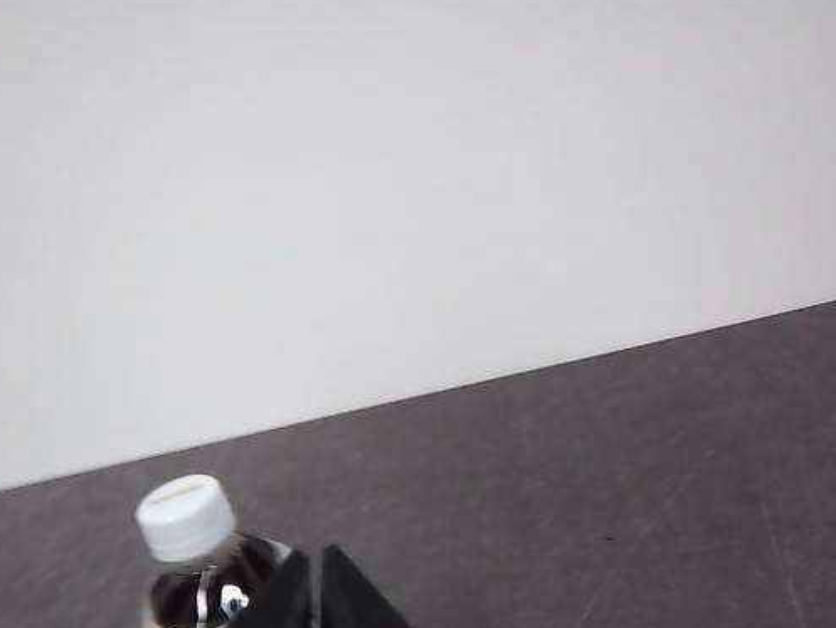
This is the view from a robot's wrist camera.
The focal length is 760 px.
Straight-line range from the fingertips to the dark bottle at x=201, y=580: 14.6 cm.
